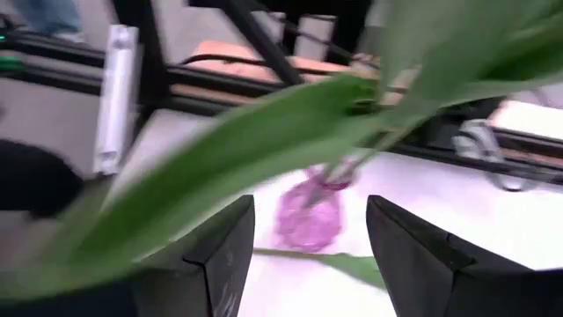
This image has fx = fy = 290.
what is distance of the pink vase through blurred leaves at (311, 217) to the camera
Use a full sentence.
The camera is separated from the pink vase through blurred leaves at (311, 217) by 24.2 cm.
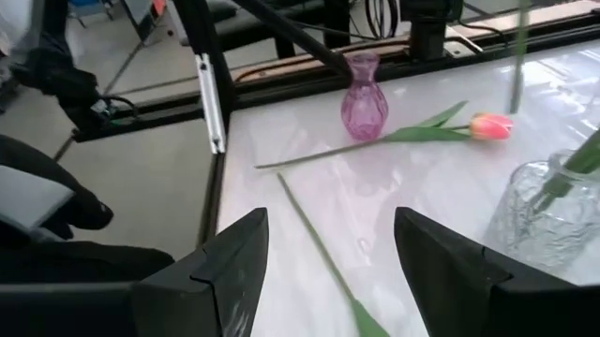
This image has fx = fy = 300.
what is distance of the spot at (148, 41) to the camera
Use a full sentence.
The camera is separated from the spot at (148, 41) by 372.3 cm.
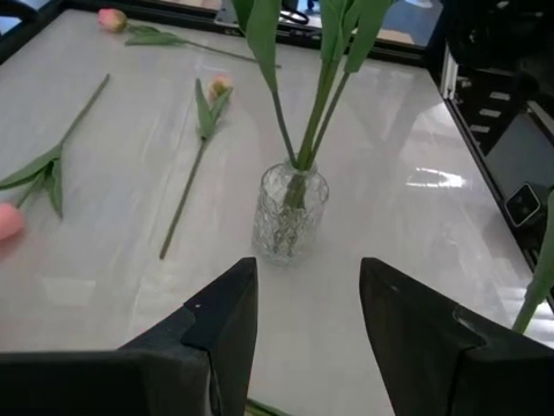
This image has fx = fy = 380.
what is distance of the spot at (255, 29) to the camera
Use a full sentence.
The camera is separated from the spot at (255, 29) by 21.6 cm.
